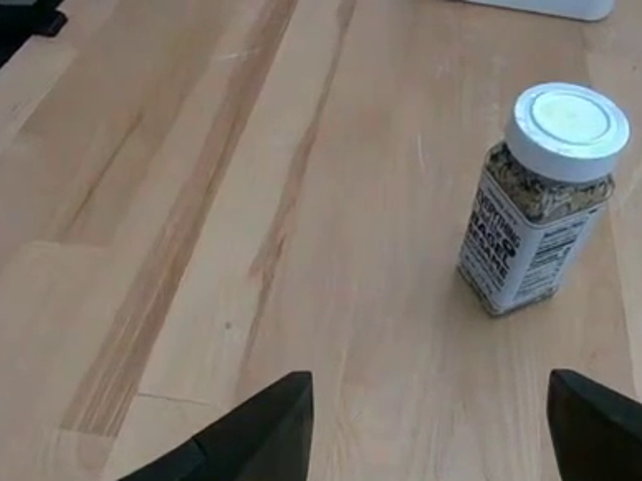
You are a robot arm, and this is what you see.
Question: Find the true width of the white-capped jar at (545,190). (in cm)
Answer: 5.4 cm

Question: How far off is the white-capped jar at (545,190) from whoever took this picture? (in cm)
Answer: 21.0 cm

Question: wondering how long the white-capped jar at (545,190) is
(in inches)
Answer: 4.3 in

